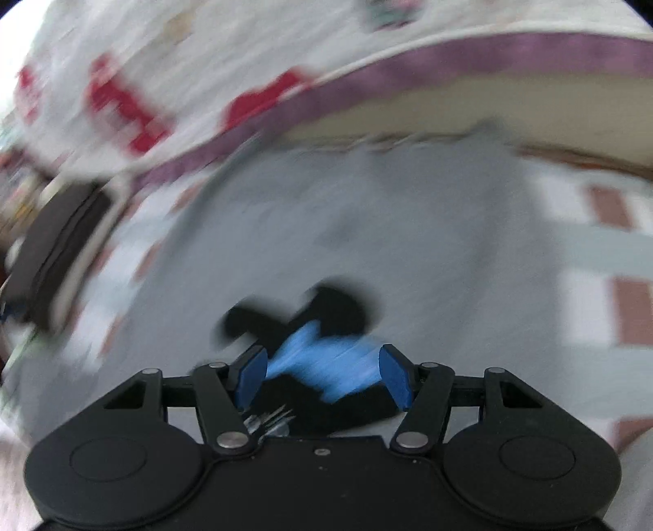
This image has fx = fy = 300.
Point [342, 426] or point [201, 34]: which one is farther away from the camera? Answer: point [201, 34]
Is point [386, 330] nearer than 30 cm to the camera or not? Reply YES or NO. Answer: YES
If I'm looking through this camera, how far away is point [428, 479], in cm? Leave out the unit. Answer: 4.5
